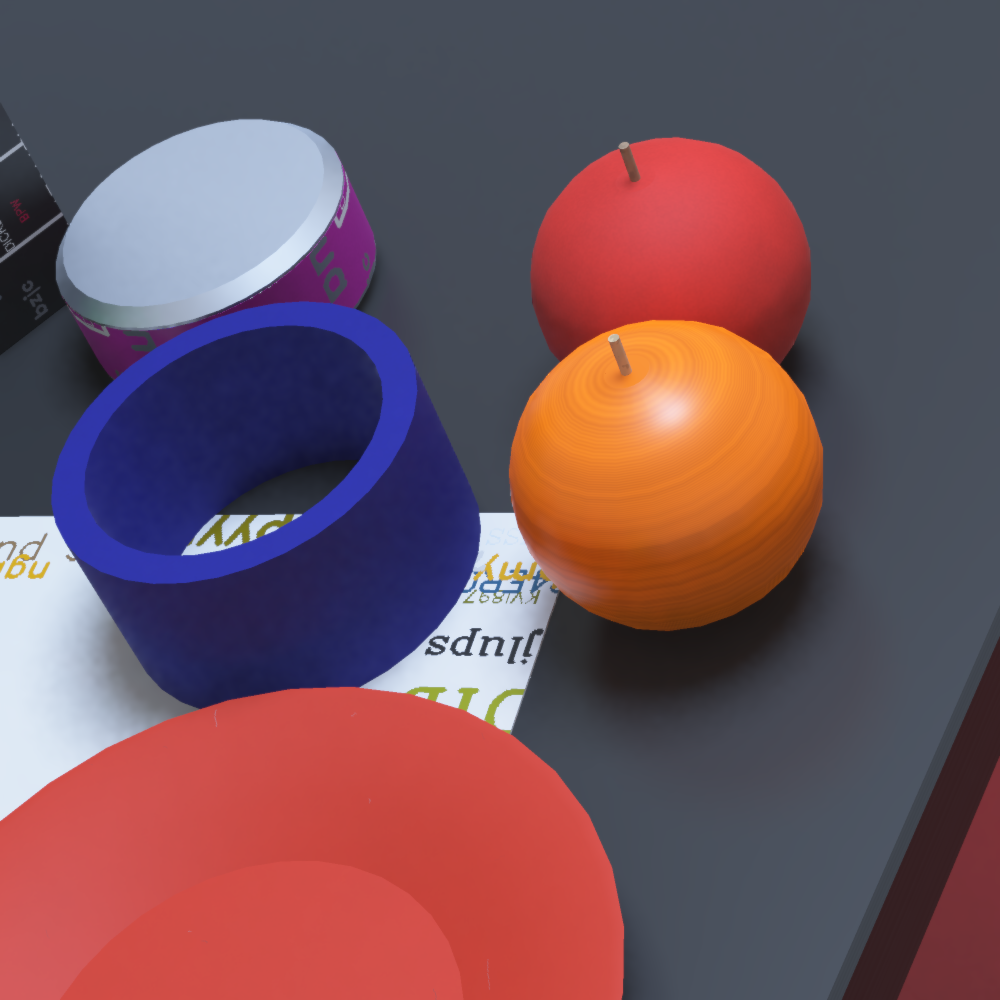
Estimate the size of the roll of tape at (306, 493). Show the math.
Actual span ≈ 9.0 cm
Opposite edges: (95, 590), (444, 430)
Apparent span = √((444 − 95)² + (590 − 430)²) = 384 px
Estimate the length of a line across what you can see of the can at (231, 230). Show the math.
Actual span ≈ 8.5 cm
Opposite edges: (57, 282), (355, 194)
Apparent span = √((355 − 57)² + (282 − 194)²) = 311 px
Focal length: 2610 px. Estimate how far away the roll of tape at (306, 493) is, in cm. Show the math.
Distance = focal length × actual span / apparent span = 2610 × 9.0 / 384 = 61.2 cm
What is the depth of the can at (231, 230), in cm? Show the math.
Distance = focal length × actual span / apparent span = 2610 × 8.5 / 311 = 71.3 cm
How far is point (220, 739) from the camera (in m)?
0.596
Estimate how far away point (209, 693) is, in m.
0.619
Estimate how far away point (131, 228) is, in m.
0.717
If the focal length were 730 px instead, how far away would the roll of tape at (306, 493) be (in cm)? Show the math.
Distance = focal length × actual span / apparent span = 730 × 9.0 / 384 = 17.1 cm
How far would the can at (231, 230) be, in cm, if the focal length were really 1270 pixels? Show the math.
Distance = focal length × actual span / apparent span = 1270 × 8.5 / 311 = 34.7 cm
